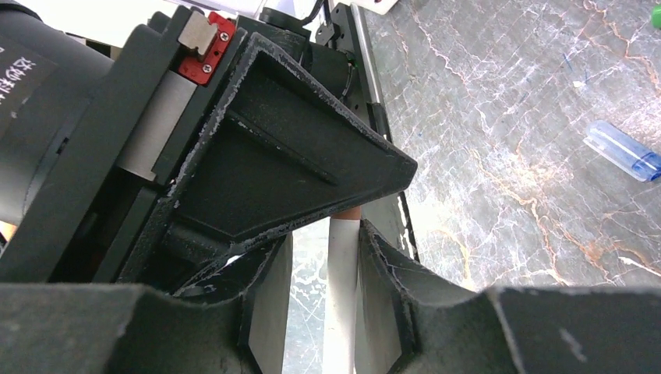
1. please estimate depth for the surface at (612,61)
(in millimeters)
200
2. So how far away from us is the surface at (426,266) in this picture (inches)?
12.0
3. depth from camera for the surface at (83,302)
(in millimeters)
34
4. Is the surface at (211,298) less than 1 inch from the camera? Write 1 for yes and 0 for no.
0
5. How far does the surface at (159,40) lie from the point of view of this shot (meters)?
0.080
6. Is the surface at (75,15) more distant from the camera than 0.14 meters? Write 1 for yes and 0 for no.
1
